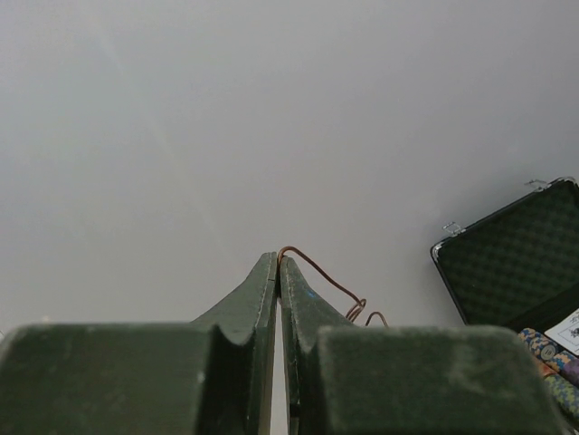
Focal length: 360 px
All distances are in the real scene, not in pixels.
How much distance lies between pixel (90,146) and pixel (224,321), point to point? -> 564 mm
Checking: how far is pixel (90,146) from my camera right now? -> 546 mm
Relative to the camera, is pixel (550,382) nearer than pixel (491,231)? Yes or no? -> yes
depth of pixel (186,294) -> 629 mm
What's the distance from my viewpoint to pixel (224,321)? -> 79 mm
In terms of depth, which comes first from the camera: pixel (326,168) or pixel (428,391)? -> pixel (428,391)
